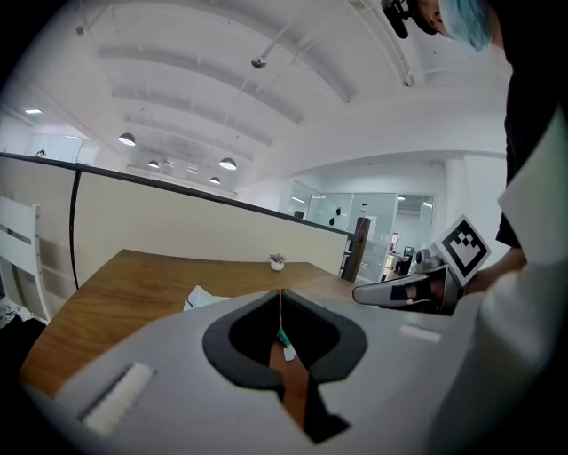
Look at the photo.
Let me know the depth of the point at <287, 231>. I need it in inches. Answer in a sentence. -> Relative to the camera, the point at <287, 231> sits at a depth of 30 inches.
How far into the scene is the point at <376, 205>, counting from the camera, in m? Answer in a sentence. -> The point at <376, 205> sits 3.20 meters from the camera.
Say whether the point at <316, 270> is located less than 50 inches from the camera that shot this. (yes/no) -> yes
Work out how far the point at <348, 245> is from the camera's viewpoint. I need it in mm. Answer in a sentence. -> The point at <348, 245> is at a depth of 1503 millimeters.
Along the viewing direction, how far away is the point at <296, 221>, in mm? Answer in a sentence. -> Relative to the camera, the point at <296, 221> sits at a depth of 803 millimeters.
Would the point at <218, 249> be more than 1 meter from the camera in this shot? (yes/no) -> no
